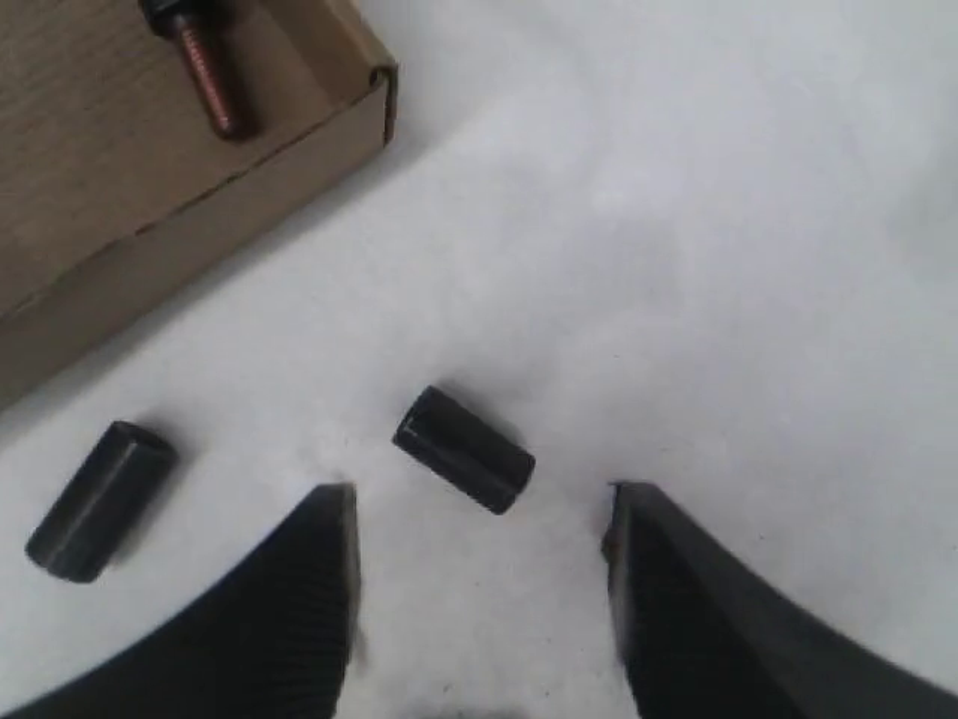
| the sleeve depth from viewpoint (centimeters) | 18.1 |
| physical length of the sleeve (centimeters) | 3.4 |
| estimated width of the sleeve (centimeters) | 1.8 |
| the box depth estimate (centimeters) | 15.6 |
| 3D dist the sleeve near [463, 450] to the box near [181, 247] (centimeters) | 7.9 |
